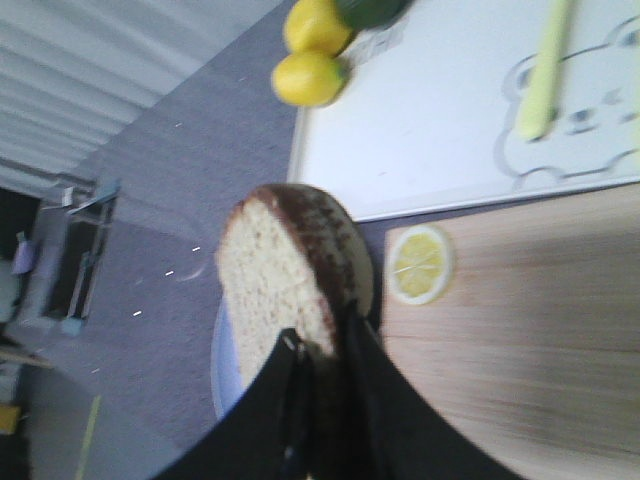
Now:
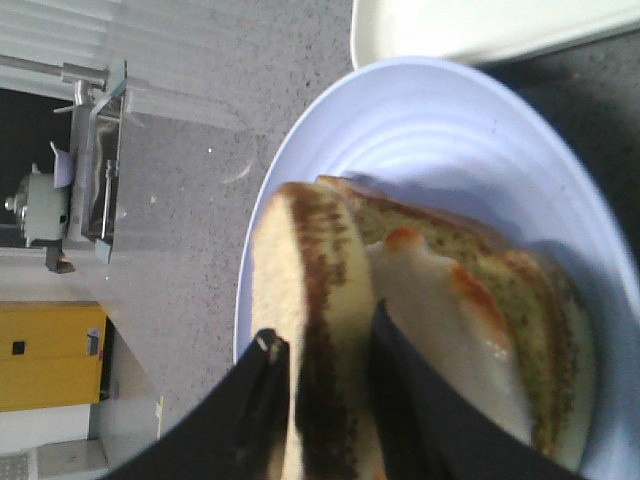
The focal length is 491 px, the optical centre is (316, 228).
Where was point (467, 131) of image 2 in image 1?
hidden
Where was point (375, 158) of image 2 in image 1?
hidden
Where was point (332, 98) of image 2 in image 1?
hidden
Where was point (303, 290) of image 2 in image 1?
moved
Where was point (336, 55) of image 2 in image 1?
hidden
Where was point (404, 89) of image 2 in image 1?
hidden
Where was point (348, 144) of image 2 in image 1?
hidden
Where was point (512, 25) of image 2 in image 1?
hidden
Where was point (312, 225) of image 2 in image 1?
moved
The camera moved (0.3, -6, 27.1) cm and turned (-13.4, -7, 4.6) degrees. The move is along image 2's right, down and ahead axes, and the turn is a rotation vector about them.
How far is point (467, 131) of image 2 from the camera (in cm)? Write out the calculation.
In image 1: hidden, so can't triangulate
Estimated depth ~ 16.5 cm
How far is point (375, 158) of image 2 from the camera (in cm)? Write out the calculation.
In image 1: hidden, so can't triangulate
Estimated depth ~ 20.9 cm
